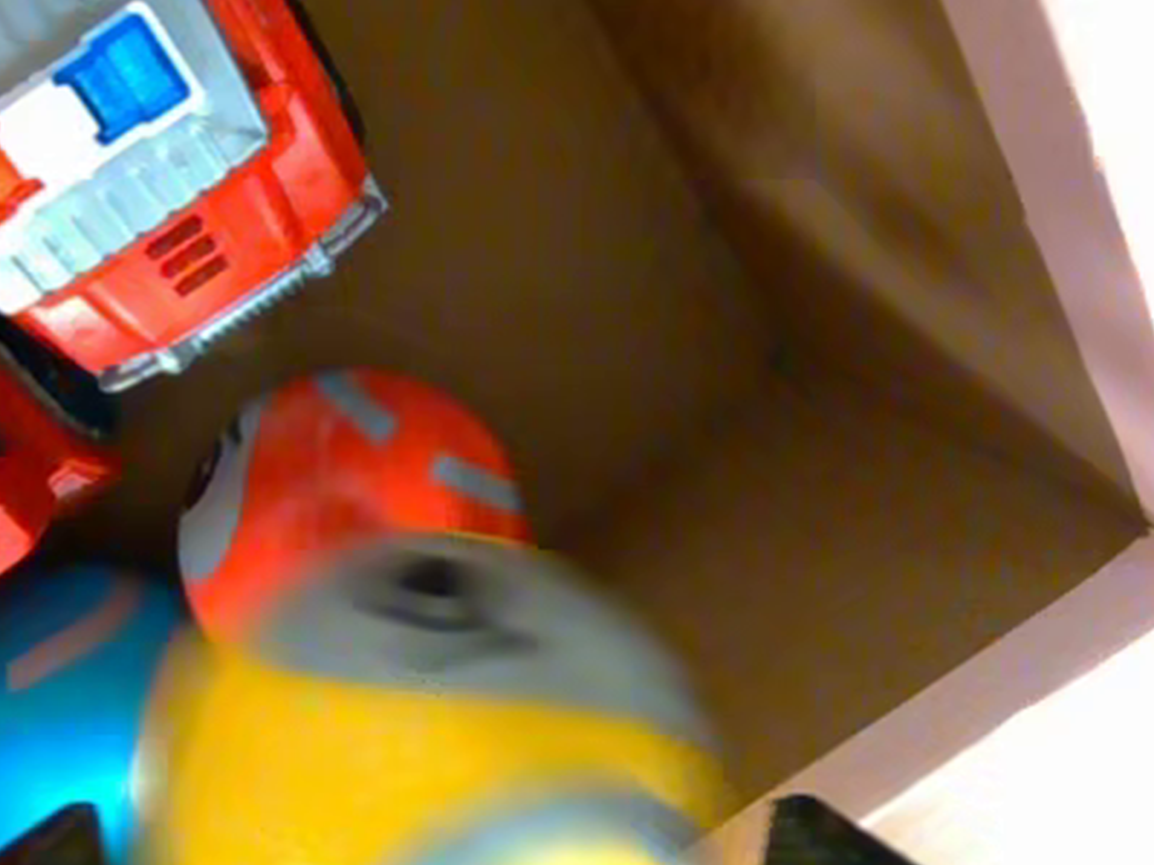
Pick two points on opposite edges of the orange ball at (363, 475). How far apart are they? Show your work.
Physical size ≈ 5.1 cm
Opposite edges: (180, 537), (490, 433)
Size in pixels = √((490 - 180)² + (537 - 433)²) = 327 px
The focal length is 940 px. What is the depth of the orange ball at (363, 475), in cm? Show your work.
Depth = focal length · physical size / size in pixels = 940 · 5.1 / 327 = 14.7 cm
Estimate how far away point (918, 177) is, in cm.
10.5
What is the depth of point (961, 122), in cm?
9.2
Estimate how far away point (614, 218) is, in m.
0.176
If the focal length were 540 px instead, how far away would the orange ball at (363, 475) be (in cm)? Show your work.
Depth = focal length · physical size / size in pixels = 540 · 5.1 / 327 = 8.4 cm
